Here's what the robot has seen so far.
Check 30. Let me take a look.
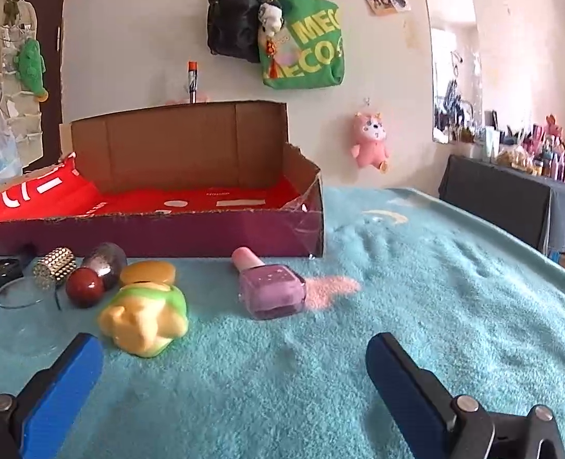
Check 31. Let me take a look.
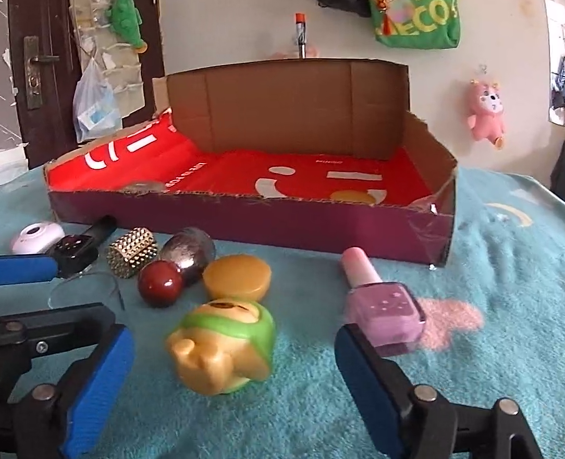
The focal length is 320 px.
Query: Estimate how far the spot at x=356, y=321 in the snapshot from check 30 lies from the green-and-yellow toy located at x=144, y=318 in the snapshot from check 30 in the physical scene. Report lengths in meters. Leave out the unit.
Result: 0.115
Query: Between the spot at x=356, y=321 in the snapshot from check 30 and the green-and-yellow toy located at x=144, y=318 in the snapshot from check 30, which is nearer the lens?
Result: green-and-yellow toy located at x=144, y=318 in the snapshot from check 30
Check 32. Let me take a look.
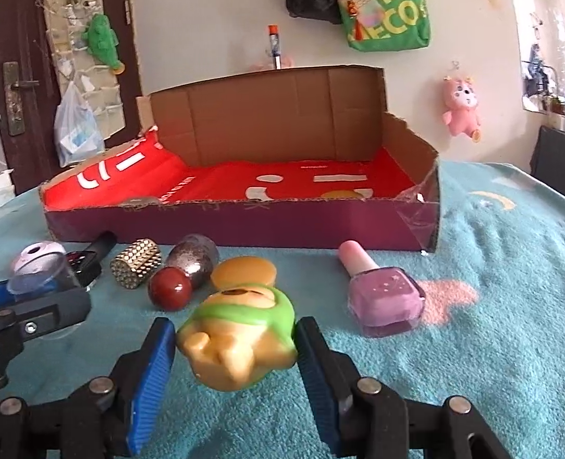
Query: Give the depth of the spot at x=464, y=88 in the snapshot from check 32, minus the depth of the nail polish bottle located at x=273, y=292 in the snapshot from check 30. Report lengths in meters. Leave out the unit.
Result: 0.806
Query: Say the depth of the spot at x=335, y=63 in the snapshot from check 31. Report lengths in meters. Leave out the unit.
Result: 0.382
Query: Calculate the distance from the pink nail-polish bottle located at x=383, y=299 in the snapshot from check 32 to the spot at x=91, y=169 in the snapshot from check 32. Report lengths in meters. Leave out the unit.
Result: 0.352
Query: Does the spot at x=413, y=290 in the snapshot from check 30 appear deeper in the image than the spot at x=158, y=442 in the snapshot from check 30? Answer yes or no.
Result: yes
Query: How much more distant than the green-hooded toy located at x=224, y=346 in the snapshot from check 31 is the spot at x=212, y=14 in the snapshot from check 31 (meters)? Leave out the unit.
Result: 1.059
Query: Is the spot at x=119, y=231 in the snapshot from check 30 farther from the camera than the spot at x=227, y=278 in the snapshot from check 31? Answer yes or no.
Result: yes
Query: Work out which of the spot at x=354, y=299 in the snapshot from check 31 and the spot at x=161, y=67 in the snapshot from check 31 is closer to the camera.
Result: spot at x=354, y=299 in the snapshot from check 31
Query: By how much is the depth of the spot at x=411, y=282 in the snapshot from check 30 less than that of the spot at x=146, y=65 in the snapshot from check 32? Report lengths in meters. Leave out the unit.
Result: 1.076
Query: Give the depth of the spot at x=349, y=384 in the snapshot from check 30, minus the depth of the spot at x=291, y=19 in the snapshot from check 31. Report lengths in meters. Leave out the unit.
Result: -0.969
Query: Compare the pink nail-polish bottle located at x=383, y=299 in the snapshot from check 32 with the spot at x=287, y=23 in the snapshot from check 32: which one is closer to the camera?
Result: pink nail-polish bottle located at x=383, y=299 in the snapshot from check 32
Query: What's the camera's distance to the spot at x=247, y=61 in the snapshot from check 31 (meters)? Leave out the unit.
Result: 1.230
